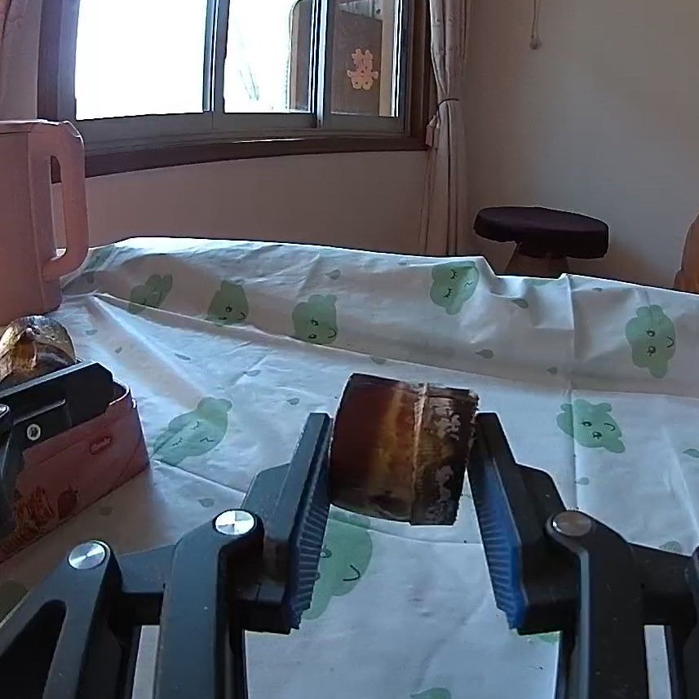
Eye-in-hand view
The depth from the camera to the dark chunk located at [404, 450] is 3.9 inches.
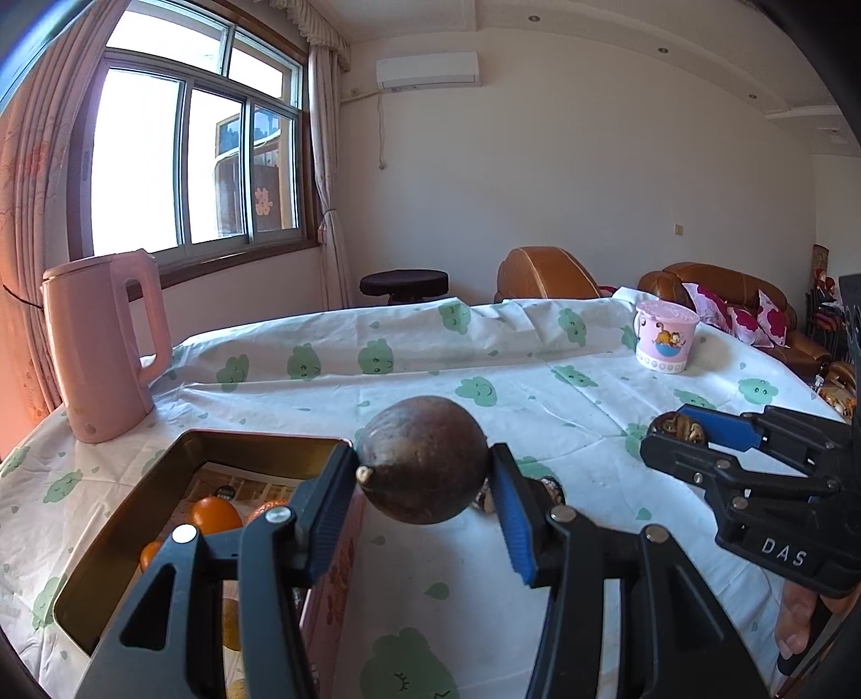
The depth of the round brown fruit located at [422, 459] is 3.9 inches.
